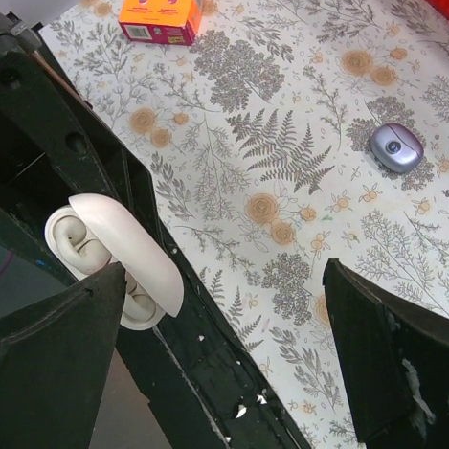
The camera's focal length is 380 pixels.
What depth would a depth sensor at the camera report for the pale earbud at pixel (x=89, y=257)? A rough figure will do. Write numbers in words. one hundred sixty-four millimetres
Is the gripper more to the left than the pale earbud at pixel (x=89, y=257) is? no
